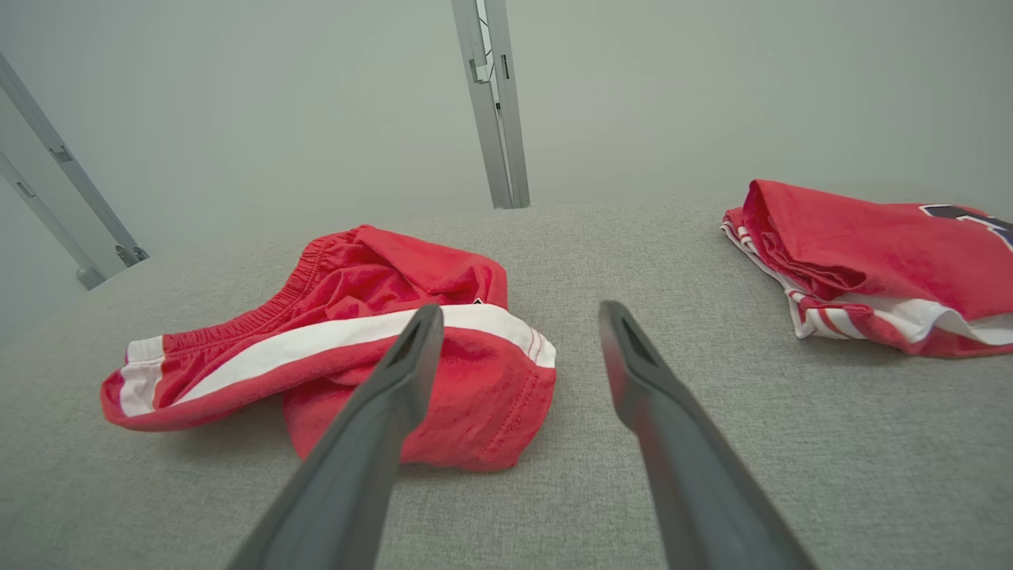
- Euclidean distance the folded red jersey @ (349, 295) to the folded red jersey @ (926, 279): 15 inches
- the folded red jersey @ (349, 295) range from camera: 12 inches
